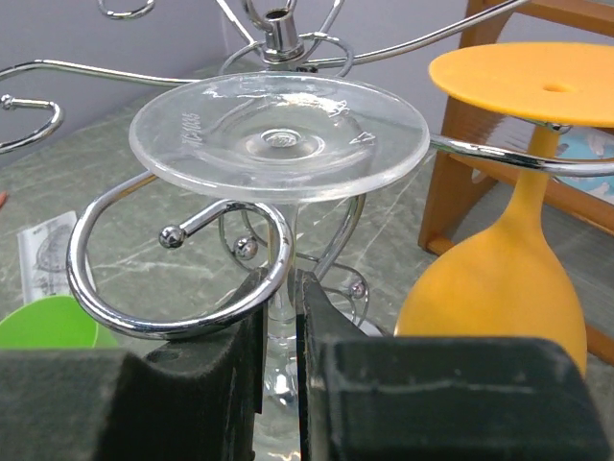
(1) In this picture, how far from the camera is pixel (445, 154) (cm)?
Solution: 38.5 cm or so.
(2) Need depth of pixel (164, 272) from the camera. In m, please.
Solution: 0.515 m, roughly.
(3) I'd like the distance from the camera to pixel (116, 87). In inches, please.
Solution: I'd estimate 31.3 in.
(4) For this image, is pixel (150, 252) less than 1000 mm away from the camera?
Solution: Yes.
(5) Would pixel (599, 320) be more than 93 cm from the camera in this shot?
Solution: No.
